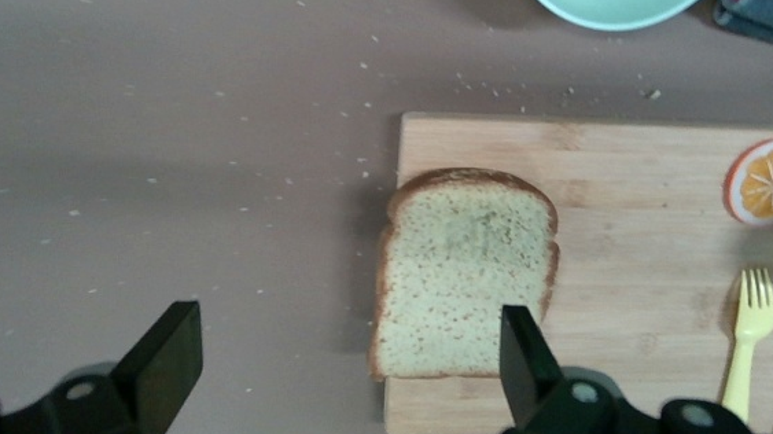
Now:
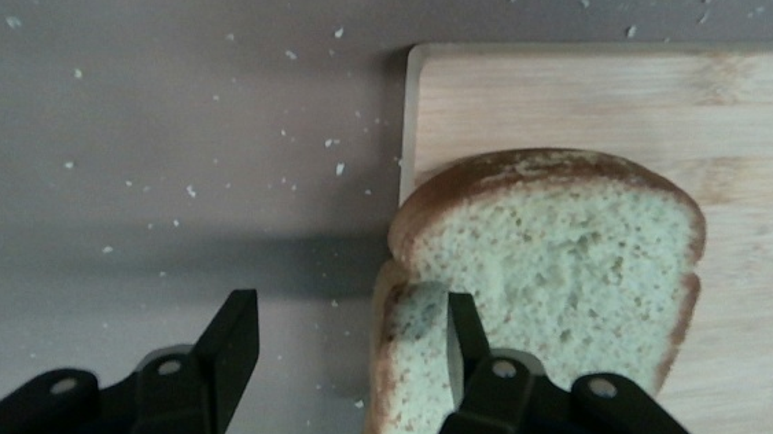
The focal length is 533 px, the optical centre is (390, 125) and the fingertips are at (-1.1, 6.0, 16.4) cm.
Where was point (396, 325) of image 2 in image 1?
[388, 254]
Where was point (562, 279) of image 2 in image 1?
[477, 238]
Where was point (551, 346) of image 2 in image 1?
[474, 278]
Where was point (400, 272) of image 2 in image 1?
[390, 225]
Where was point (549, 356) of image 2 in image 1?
[473, 284]
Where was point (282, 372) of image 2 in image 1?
[326, 295]
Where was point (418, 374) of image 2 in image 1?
[399, 286]
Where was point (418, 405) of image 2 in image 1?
[400, 307]
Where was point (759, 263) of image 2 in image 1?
[610, 247]
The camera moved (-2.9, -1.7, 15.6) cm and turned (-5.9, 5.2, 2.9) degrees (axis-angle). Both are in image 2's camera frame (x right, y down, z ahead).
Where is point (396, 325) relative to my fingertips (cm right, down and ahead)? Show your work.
In image 1: (388, 254)
Lens distortion: small
With the camera's turn undone = (388, 254) rotated by (5.9, -5.2, -2.9) degrees = (345, 199)
Parallax in y = 199 − 325 = -126 px
Pixels from centre = 199 − 125 = 74 px
Depth = (focal length × move down − pixels from centre × move ahead) ÷ parallax = (533 × (-1.7) − 74 × 15.6) ÷ (-126) = (-906.1 − 1154.4) ÷ (-126) = -2060.5 ÷ (-126) = 16.4 cm
Right of the camera = (x − centre x) × depth ÷ focal length = (396 − 390) × 16.4 ÷ 533 = 0.2 cm
Down from the camera = (y − centre y) × depth ÷ focal length = (325 − 125) × 16.4 ÷ 533 = 6.2 cm
Offset = (right, down, depth) − fingertips = (0.2, 6.2, 16.4) − (-1.1, 6.0, 16.4) = (1.3, 0.2, 0.0) cm
Is that point where the fingertips would close? yes
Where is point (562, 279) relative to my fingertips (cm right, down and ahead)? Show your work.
In image 1: (477, 238)
Lens distortion: small
With the camera's turn undone = (477, 238) rotated by (5.9, -5.2, -2.9) degrees = (431, 178)
Parallax in x = 431 − 562 = -131 px
Pixels from centre = 431 − 390 = 41 px
Depth = (focal length × move right − pixels from centre × move ahead) ÷ parallax = (533 × (-2.9) − 41 × 15.6) ÷ (-131) = (-1545.7 − 639.6) ÷ (-131) = -2185.3 ÷ (-131) = 16.7 cm
Right of the camera = (x − centre x) × depth ÷ focal length = (562 − 390) × 16.7 ÷ 533 = 5.4 cm
Down from the camera = (y − centre y) × depth ÷ focal length = (279 − 125) × 16.7 ÷ 533 = 4.8 cm
Offset = (right, down, depth) − fingertips = (5.4, 4.8, 16.7) − (-1.1, 6.0, 16.4) = (6.5, -1.2, 0.3) cm
Is that point where the fingertips would close? no
